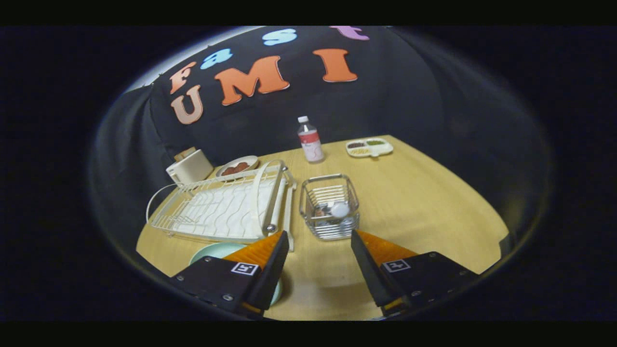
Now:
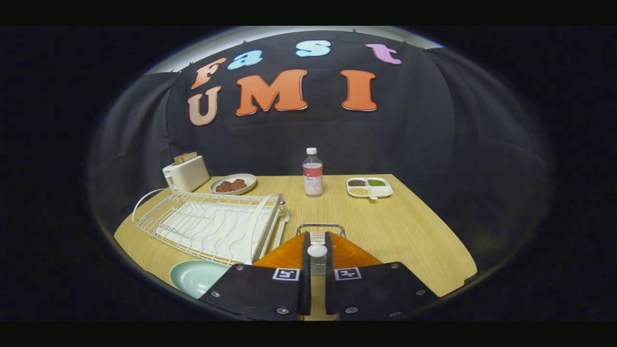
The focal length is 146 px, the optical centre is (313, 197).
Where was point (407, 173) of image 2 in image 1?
[403, 132]
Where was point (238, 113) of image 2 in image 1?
[224, 103]
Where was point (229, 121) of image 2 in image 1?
[218, 112]
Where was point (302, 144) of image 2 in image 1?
[294, 118]
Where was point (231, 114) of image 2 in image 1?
[218, 106]
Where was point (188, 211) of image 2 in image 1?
[199, 201]
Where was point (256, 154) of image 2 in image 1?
[252, 138]
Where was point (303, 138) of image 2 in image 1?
[293, 113]
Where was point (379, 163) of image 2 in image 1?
[374, 126]
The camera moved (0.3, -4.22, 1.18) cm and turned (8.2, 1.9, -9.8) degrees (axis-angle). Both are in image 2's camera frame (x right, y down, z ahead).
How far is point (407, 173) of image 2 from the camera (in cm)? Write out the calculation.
Match in image 1: (403, 132)
Lens distortion: too large to triangulate
Depth by eye ≈ 70.2 cm
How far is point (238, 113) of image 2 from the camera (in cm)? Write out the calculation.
Match in image 1: (224, 103)
Lens distortion: too large to triangulate
Depth by eye ≈ 61.6 cm
